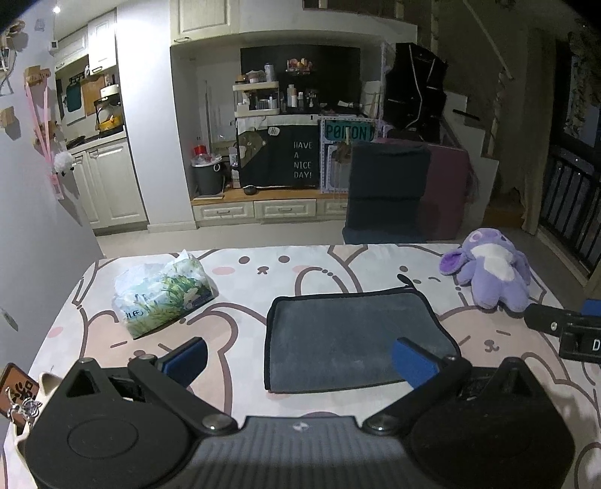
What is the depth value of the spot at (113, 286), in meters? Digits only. 0.541
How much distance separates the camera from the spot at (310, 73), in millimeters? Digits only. 1607
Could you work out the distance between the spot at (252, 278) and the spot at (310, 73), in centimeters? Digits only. 177.4
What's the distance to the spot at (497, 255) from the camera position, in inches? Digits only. 19.6
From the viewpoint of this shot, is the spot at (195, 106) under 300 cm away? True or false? true
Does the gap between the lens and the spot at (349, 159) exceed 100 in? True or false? false
